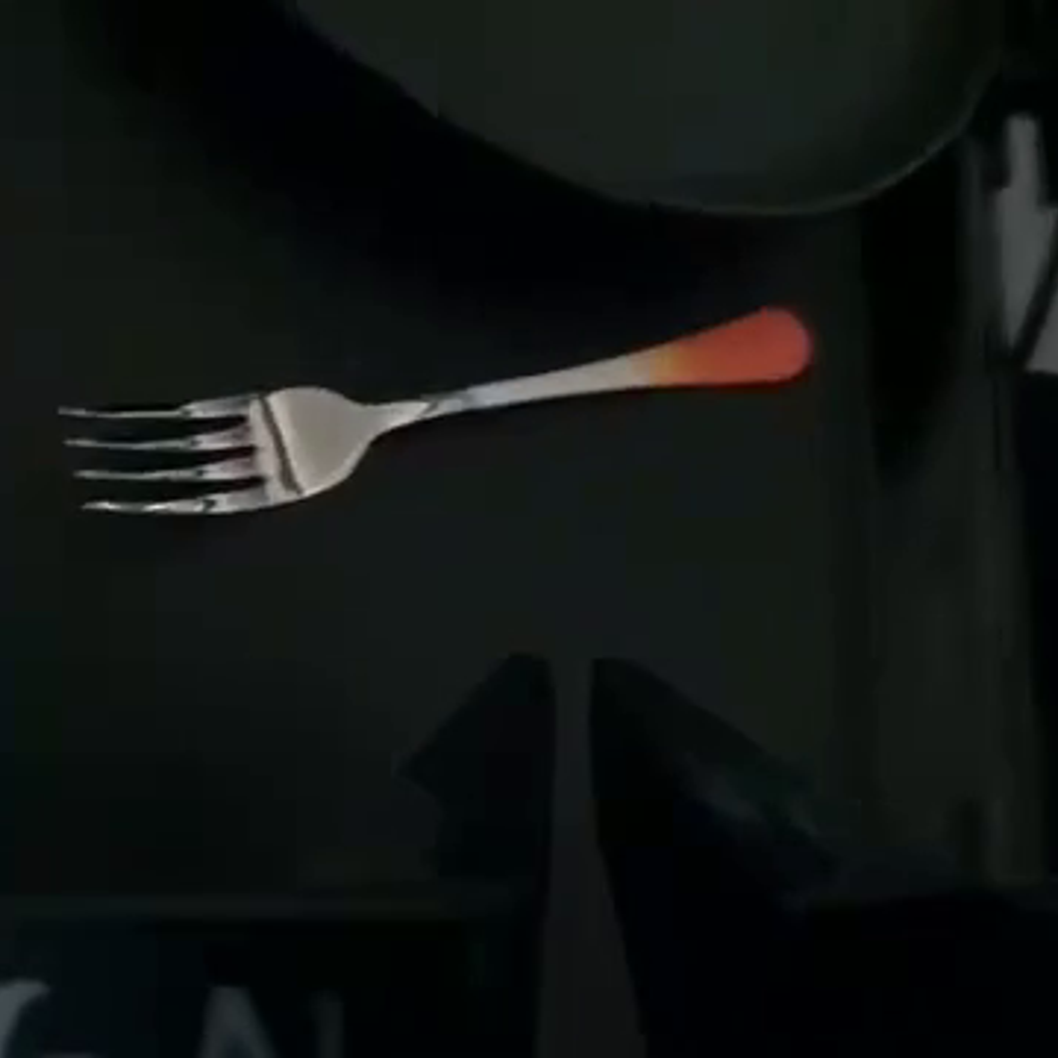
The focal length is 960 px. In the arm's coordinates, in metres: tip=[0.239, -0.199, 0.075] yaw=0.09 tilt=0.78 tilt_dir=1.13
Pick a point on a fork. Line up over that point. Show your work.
Fork: pixel (280, 442)
Spot straight below the gripper: (355, 753)
Gap right in the picture ≈ -0.019 m
Gap up in the picture ≈ 0.058 m
Picture right, in the arm's axes = (cos(yaw), sin(yaw)) = (cos(0.09), sin(0.09)) = (0.996, 0.090)
Picture up, in the arm's axes = (-sin(yaw), cos(yaw)) = (-0.090, 0.996)
Move = gap right × picture right + gap up × picture up = -0.019 × (0.996, 0.090) + 0.058 × (-0.090, 0.996) = (-0.024, 0.056) m
Target = tip + move = (0.239, -0.199) + (-0.024, 0.056) = (0.215, -0.143) m
Length of the move = √((-0.024)² + 0.056²) = 0.061 m
Already lined up (within 0.02 m)? 0.061 ≥ 0.02, so no
